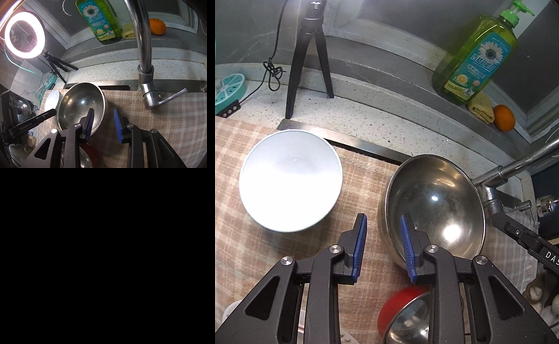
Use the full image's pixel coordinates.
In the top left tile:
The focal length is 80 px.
Can you tell if the spot at pixel 94,97 is closer to the camera than the white bowl @ 51,100? Answer yes or no. yes
Camera distance of the large steel bowl @ 80,107 in centimetres? 21.3 centimetres
The spot at pixel 81,90 is how far from the camera in centimetres? 21.3 centimetres
Judging by depth only, is the chrome faucet @ 144,55 nearer to the viewer than the spot at pixel 143,72? Answer yes or no. yes
I'd like the distance from the camera to the spot at pixel 152,51. Report lengths in centimetres. 22.3 centimetres
Say the depth of the spot at pixel 89,157. Report lengths in centimetres. 12.6 centimetres
